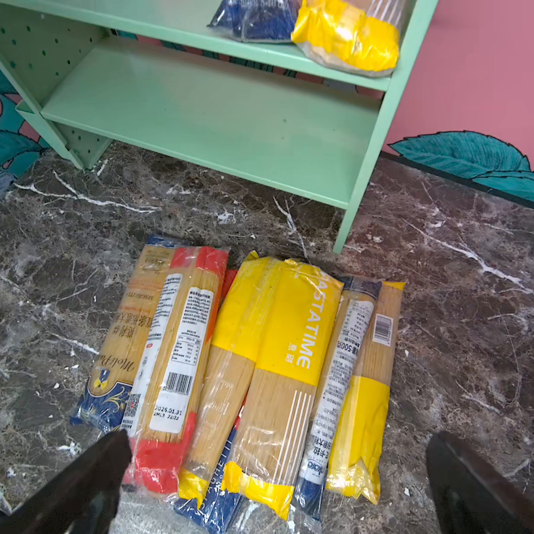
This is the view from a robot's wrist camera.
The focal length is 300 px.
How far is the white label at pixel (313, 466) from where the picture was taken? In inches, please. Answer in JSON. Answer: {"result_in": 12.9}
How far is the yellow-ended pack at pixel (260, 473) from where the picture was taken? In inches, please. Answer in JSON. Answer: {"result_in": 12.2}
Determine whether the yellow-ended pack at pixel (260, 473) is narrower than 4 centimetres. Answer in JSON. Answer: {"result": false}
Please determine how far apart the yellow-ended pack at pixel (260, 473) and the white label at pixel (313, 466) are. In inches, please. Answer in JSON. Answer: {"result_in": 2.4}
